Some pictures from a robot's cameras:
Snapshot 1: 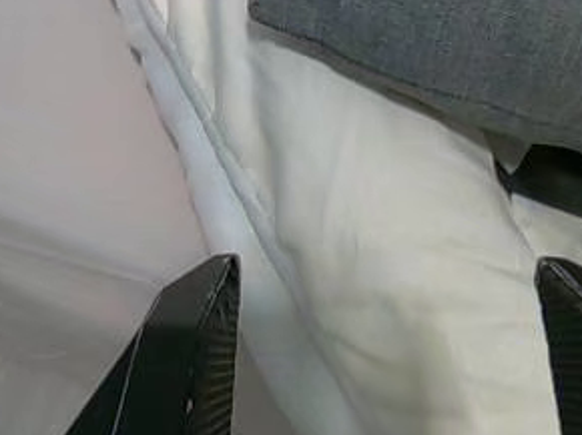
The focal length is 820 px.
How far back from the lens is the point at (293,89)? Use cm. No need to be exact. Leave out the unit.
27

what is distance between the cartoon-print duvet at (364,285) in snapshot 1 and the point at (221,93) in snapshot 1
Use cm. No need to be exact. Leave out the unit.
9

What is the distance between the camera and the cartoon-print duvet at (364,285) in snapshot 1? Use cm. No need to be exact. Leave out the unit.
27

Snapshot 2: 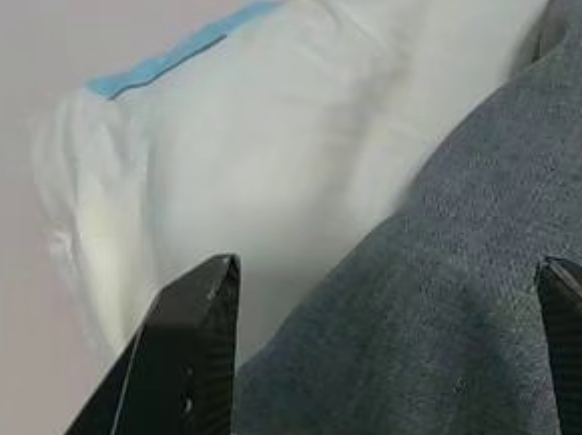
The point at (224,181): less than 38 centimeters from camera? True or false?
True.

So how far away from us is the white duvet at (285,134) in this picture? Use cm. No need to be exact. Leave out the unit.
26

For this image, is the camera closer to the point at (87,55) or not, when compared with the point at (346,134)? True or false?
False.

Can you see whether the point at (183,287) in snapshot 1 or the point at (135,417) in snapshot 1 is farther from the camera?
point at (183,287) in snapshot 1

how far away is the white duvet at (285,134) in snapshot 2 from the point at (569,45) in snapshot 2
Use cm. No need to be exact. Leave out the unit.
10

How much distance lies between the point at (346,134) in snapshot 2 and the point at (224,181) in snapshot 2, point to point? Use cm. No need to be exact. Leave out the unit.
4

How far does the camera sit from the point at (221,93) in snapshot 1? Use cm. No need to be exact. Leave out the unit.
29

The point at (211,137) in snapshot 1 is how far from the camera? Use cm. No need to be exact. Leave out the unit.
30

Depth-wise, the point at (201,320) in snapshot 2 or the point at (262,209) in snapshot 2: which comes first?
point at (201,320) in snapshot 2

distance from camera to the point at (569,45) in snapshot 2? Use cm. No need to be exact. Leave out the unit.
20

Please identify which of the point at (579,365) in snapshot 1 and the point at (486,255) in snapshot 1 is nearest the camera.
point at (579,365) in snapshot 1

